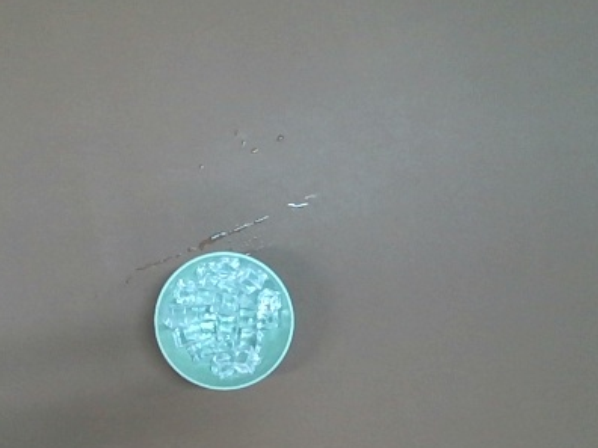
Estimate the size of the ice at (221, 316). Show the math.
Actual size ≈ 11.1 cm
Endpoints: (196, 362), (249, 266)
Size in pixels = sqrt((249 - 196)^2 + (362 - 266)^2) = 110 px
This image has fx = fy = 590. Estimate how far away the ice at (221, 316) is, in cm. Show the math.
Depth = focal length * actual size / size in pixels = 590 * 11.1 / 110 = 59.5 cm
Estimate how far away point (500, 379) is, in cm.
61.9
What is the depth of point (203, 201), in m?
0.605
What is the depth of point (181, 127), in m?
0.597
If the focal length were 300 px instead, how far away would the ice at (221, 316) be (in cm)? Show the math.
Depth = focal length * actual size / size in pixels = 300 * 11.1 / 110 = 30.3 cm
